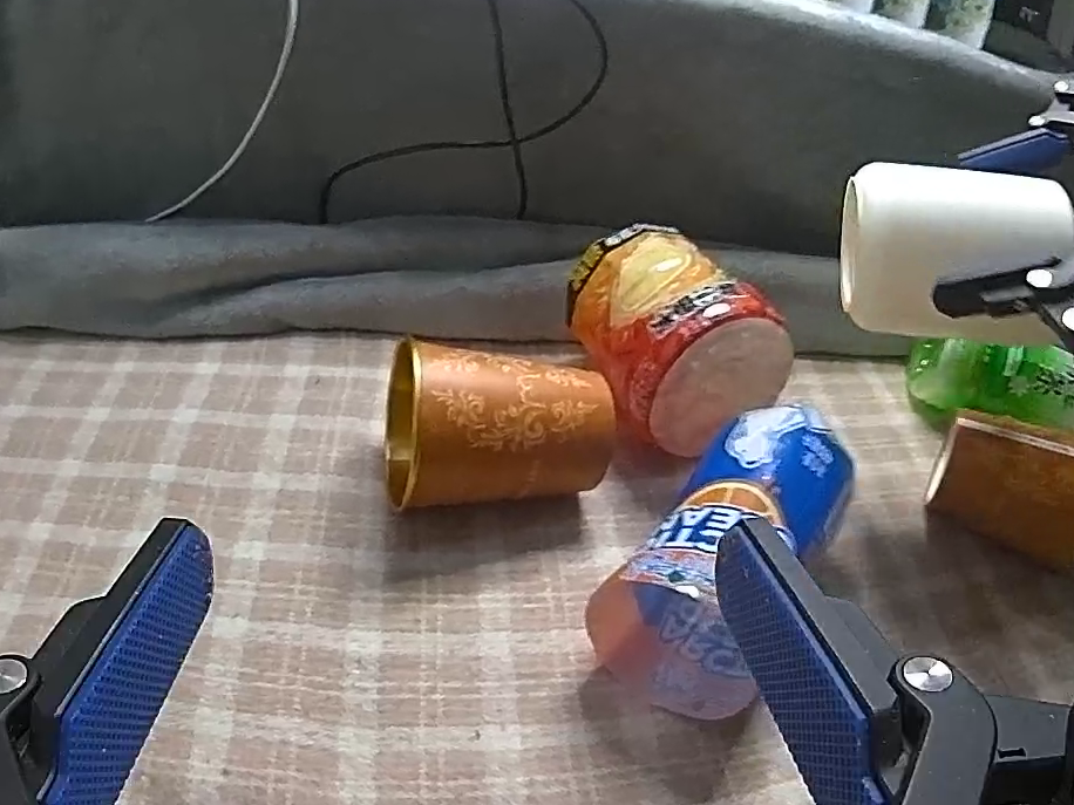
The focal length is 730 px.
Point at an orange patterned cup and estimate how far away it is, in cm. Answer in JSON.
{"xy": [495, 425], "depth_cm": 26.7}
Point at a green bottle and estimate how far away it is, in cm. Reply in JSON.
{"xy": [999, 379], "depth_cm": 33.0}
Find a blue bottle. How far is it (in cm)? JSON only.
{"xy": [787, 473], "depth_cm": 24.1}
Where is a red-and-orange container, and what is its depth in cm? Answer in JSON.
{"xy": [671, 338], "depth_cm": 29.4}
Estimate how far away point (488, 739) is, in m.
0.215
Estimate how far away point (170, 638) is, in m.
0.094
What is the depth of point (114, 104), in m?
0.361
